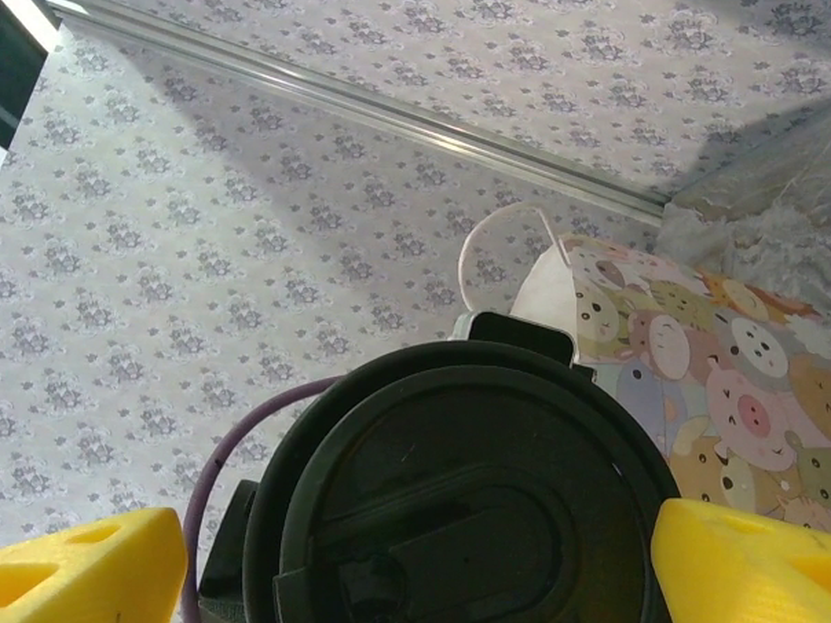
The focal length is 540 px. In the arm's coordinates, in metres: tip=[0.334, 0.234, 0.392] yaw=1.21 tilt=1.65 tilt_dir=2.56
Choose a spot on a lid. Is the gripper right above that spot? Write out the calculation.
Lid: at (454, 517)
Going straight down, the gripper lands at: (469, 545)
Gap right in the image ≈ 0.001 m
Gap up in the image ≈ 0.005 m
Image right, in the arm's axes = (cos(yaw), sin(yaw)) = (cos(1.21), sin(1.21)) = (0.353, 0.936)
Image up, in the arm's axes = (-sin(yaw), cos(yaw)) = (-0.936, 0.353)
Move = gap right × image right + gap up × image up = 0.001 × (0.353, 0.936) + 0.005 × (-0.936, 0.353) = (-0.004, 0.003) m
New position = tip + move = (0.334, 0.234) + (-0.004, 0.003) = (0.330, 0.237) m
Length of the move = √((-0.004)² + 0.003²) = 0.005 m
Lined up (within 0.02 m)? 0.005 < 0.02, so yes
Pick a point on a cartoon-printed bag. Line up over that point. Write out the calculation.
Cartoon-printed bag: at (688, 367)
Going straight down, the gripper lands at: (469, 545)
Gap right in the image ≈ 0.020 m
Gap up in the image ≈ 0.222 m
Image right, in the arm's axes = (cos(yaw), sin(yaw)) = (cos(1.21), sin(1.21)) = (0.353, 0.936)
Image up, in the arm's axes = (-sin(yaw), cos(yaw)) = (-0.936, 0.353)
Move = gap right × image right + gap up × image up = 0.020 × (0.353, 0.936) + 0.222 × (-0.936, 0.353) = (-0.201, 0.097) m
New position = tip + move = (0.334, 0.234) + (-0.201, 0.097) = (0.133, 0.331) m
Length of the move = √((-0.201)² + 0.097²) = 0.223 m
Lined up before the move (within 0.02 m)? 0.223 ≥ 0.02, so no
